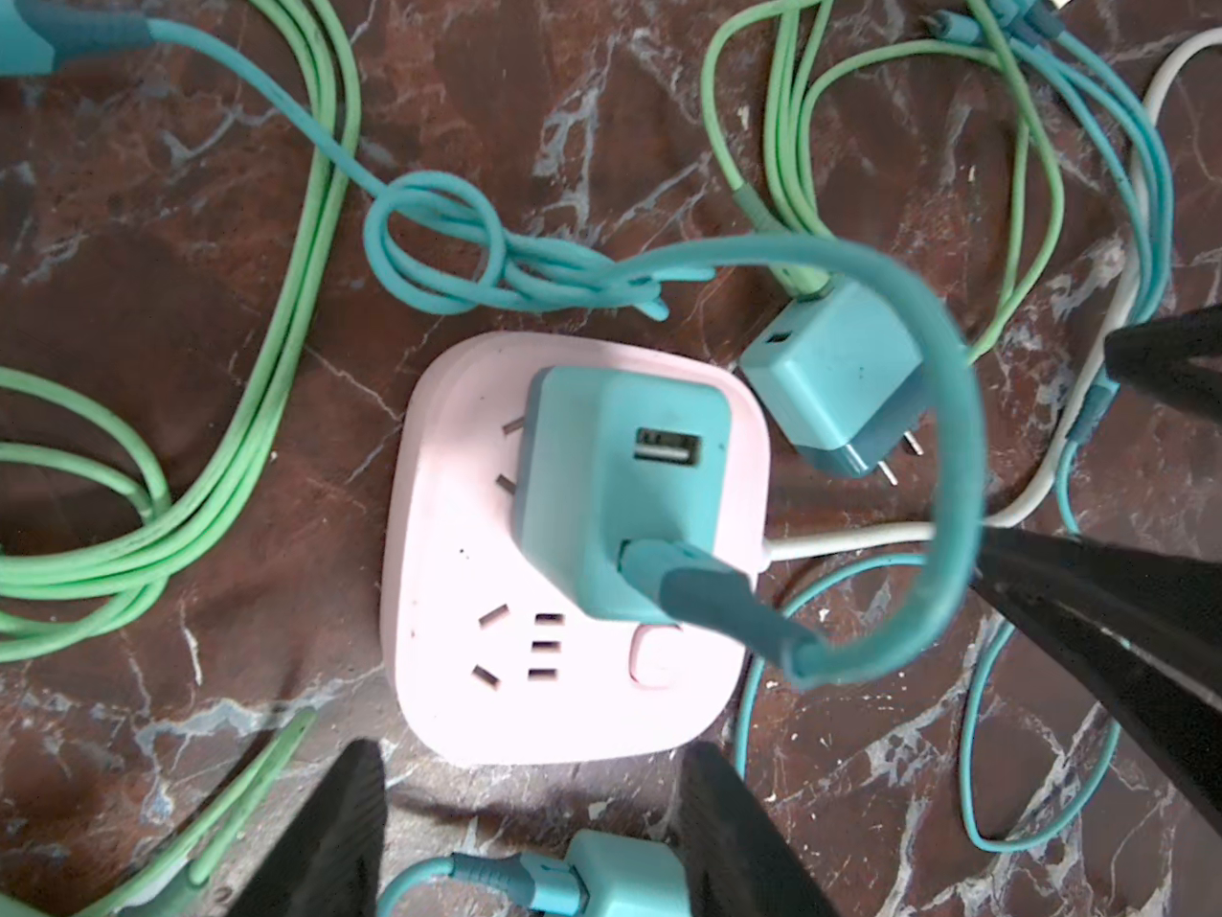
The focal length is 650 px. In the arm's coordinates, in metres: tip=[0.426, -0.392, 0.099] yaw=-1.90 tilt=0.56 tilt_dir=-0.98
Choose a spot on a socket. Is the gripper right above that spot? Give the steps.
Socket: at (522, 683)
Spot straight below the gripper: (439, 643)
Offset right in the picture ≈ 0.020 m
Offset up in the picture ≈ -0.012 m
Picture right, in the arm's axes = (cos(yaw), sin(yaw)) = (cos(-1.90), sin(-1.90)) = (-0.323, -0.946)
Picture up, in the arm's axes = (-sin(yaw), cos(yaw)) = (0.946, -0.323)
Move = offset right · picture right + offset up · picture up = 0.020 · (-0.323, -0.946) + (-0.012) · (0.946, -0.323) = (-0.018, -0.015) m
Goal = tip + move = (0.426, -0.392) + (-0.018, -0.015) = (0.408, -0.407) m
Distance to move = √((-0.018)² + (-0.015)²) = 0.023 m
Lined up (within 0.02 m)? 0.023 ≥ 0.02, so no
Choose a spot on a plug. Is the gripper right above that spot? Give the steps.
Plug: at (835, 359)
Spot straight below the gripper: (439, 643)
Offset right in the picture ≈ 0.116 m
Offset up in the picture ≈ 0.062 m
Picture right, in the arm's axes = (cos(yaw), sin(yaw)) = (cos(-1.90), sin(-1.90)) = (-0.323, -0.946)
Picture up, in the arm's axes = (-sin(yaw), cos(yaw)) = (0.946, -0.323)
Move = offset right · picture right + offset up · picture up = 0.116 · (-0.323, -0.946) + 0.062 · (0.946, -0.323) = (0.021, -0.130) m
Goal = tip + move = (0.426, -0.392) + (0.021, -0.130) = (0.447, -0.522) m
Distance to move = √(0.021² + (-0.130)²) = 0.132 m
Lined up (within 0.02 m)? 0.132 ≥ 0.02, so no
